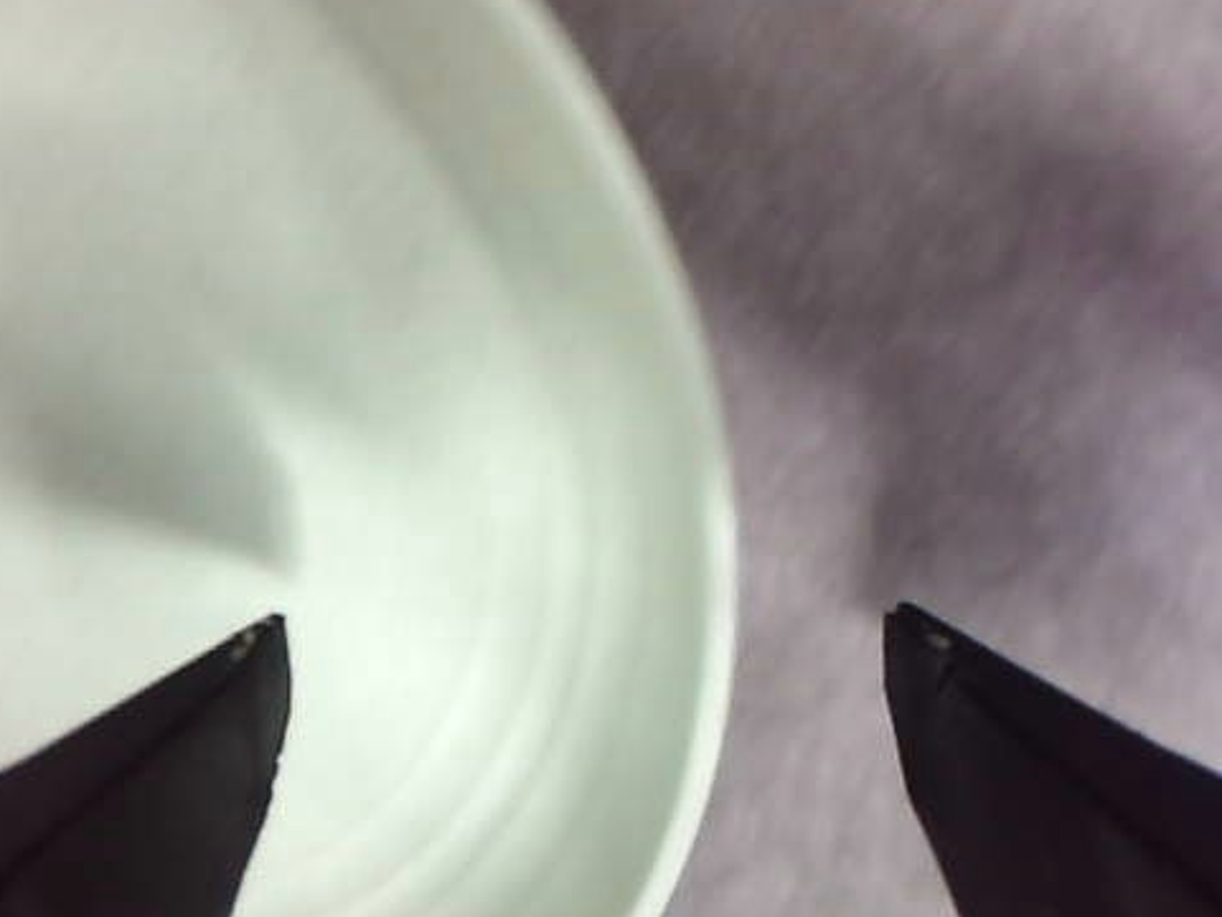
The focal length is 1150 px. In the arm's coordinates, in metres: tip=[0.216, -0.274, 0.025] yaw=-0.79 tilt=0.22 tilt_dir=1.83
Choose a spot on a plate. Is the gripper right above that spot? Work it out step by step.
Plate: at (143, 313)
Where the gripper would land: (601, 621)
Offset right in the image ≈ -0.060 m
Offset up in the image ≈ 0.035 m
Image right, in the arm's axes = (cos(yaw), sin(yaw)) = (cos(-0.79), sin(-0.79)) = (0.704, -0.710)
Image up, in the arm's axes = (-sin(yaw), cos(yaw)) = (0.710, 0.704)
Move = offset right × image right + offset up × image up = -0.060 × (0.704, -0.710) + 0.035 × (0.710, 0.704) = (-0.017, 0.067) m
Goal = tip + move = (0.216, -0.274) + (-0.017, 0.067) = (0.199, -0.207) m
Length of the move = √((-0.017)² + 0.067²) = 0.069 m
Lined up (within 0.02 m)? 0.069 ≥ 0.02, so no
